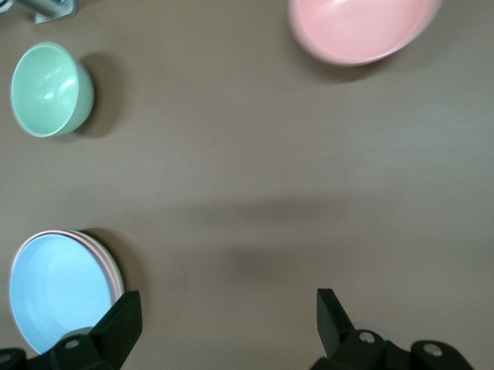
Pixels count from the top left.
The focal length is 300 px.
Tell me the along-axis distance from the gripper's tips to the blue plate @ column 60, row 288. [centimeters]
Answer:
28.2 centimetres
up/down in my cam frame to face the pink plate @ column 353, row 32
Answer:
Up
Should the hand be moved left or right to match up with the blue plate @ column 60, row 288?
Answer:
Left
Which direction, left or right, aligns the end effector with the pink plate @ column 353, row 32?
Answer:
Right
